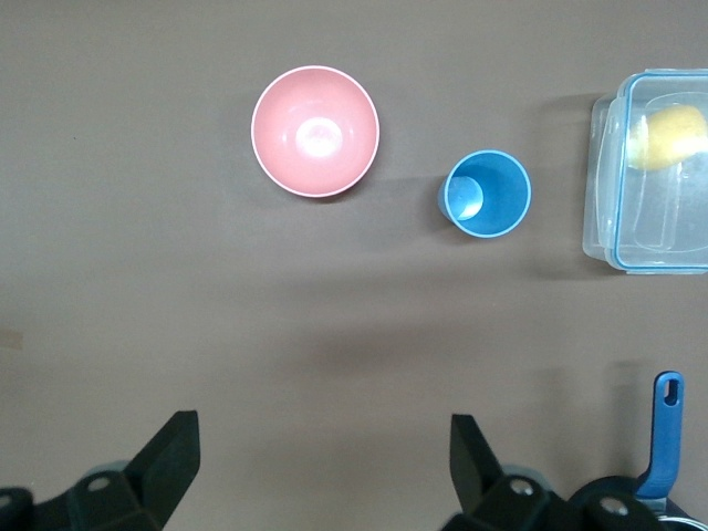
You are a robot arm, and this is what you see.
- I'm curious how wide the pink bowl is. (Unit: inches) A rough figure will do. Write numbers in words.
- Five inches
